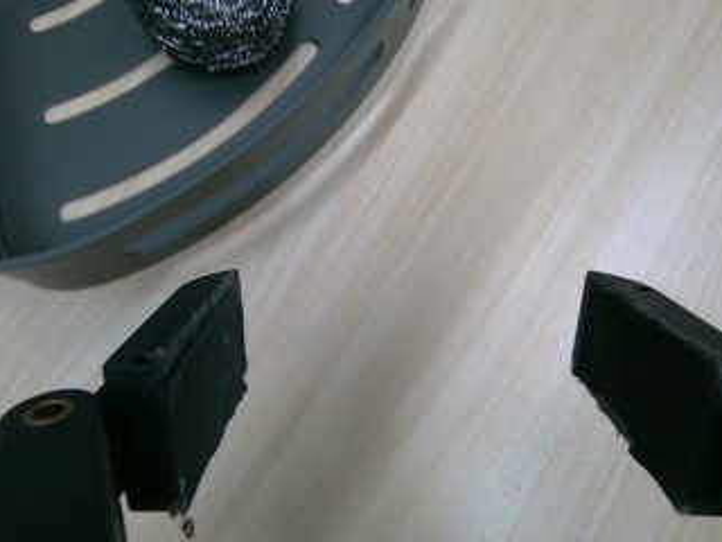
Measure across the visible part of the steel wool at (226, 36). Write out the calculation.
Real span ≈ 4.5 cm
Endpoints: (152, 36), (280, 36)
Apparent span = 280 − 152 = 128 px
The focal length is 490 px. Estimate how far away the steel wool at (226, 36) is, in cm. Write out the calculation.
Distance = focal length × real span / apparent span = 490 × 4.5 / 128 = 17.2 cm
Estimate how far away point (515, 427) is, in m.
0.174
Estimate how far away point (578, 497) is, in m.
0.170
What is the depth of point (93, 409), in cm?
6.4
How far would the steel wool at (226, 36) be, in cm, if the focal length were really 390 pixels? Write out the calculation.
Distance = focal length × real span / apparent span = 390 × 4.5 / 128 = 13.7 cm
